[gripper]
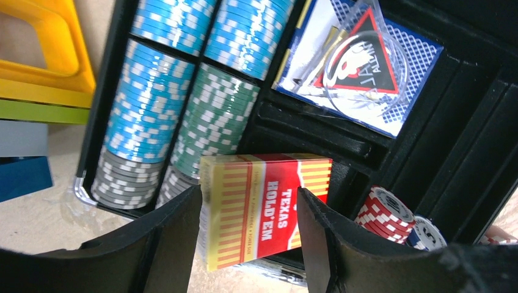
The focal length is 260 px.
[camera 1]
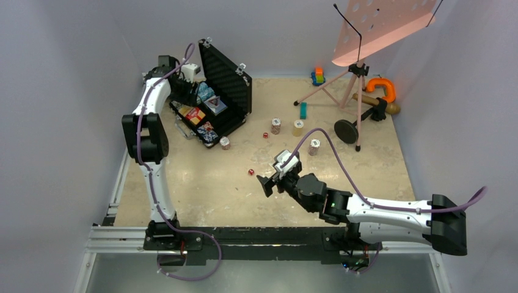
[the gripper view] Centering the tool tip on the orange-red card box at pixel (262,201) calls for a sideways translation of 0.008 m to the right.
